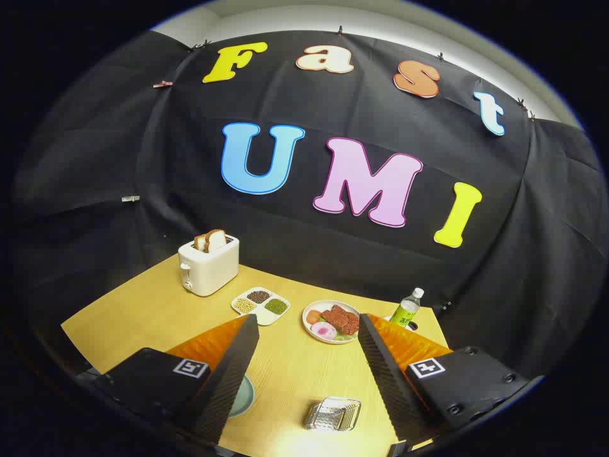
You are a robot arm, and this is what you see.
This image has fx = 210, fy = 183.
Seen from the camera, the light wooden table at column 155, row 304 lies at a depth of 50 centimeters.
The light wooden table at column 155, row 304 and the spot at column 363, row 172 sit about 87 centimeters from each other.
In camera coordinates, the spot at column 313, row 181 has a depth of 74 centimeters.
